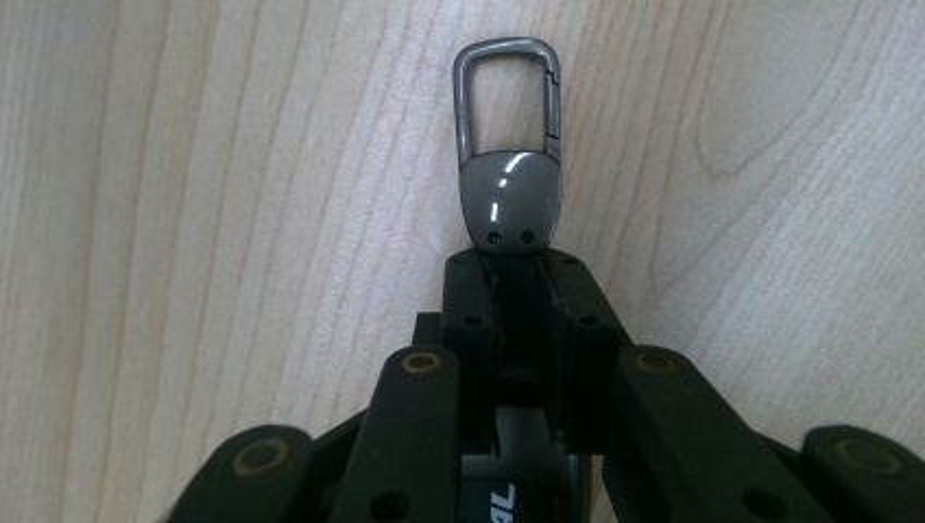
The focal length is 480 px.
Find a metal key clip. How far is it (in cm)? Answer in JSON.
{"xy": [509, 179], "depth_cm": 8.3}
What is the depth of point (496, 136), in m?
0.096
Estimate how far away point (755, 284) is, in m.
0.105
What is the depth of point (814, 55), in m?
0.092
